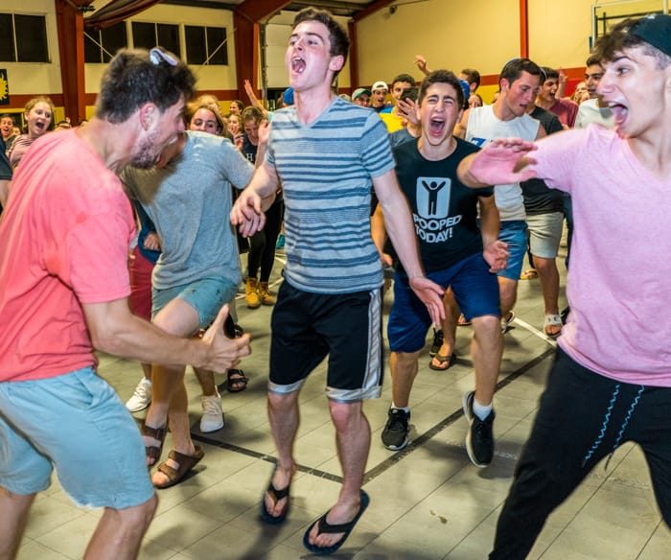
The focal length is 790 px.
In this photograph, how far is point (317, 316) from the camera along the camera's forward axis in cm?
329

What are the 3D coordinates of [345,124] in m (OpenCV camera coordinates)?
(0.04, -0.62, 3.14)

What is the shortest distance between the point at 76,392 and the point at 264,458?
1965 mm

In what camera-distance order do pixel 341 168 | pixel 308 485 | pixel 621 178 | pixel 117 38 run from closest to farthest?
pixel 621 178, pixel 341 168, pixel 308 485, pixel 117 38

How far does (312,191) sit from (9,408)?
1.43 metres

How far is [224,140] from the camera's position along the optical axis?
12.4 feet

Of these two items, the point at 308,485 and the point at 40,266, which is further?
the point at 308,485

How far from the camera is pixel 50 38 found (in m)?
17.0

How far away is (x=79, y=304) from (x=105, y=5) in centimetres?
1658

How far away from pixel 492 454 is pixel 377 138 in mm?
1768

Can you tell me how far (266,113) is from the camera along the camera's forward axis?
25.9ft

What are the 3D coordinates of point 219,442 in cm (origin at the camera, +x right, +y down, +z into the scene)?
(-64, 90, 436)

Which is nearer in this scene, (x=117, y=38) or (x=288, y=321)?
(x=288, y=321)

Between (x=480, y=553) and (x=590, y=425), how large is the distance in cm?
106

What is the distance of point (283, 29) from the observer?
2172 centimetres

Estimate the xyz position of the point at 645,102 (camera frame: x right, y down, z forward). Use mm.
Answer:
(837, -480, 2131)

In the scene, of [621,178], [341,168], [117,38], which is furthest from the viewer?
[117,38]

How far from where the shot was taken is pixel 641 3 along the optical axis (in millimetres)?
16750

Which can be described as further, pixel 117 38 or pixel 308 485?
pixel 117 38

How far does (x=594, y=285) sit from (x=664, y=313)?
0.66 ft

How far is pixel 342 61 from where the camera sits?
3.34 metres

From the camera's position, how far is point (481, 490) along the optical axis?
3689 mm

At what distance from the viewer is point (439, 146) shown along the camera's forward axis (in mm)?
4086
